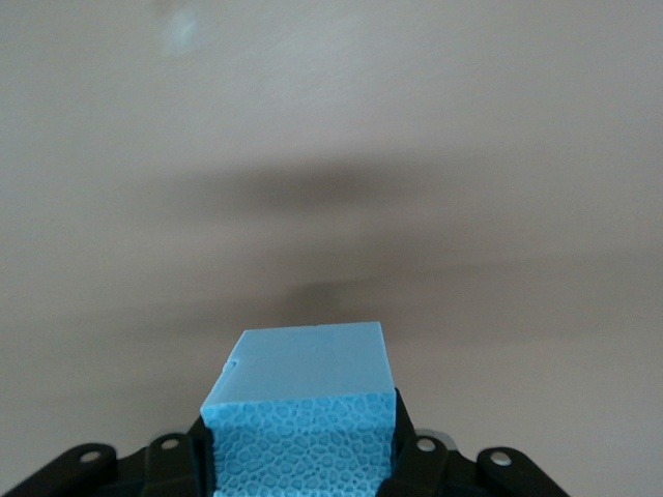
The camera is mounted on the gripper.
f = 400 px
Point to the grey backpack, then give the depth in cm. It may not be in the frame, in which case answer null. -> null
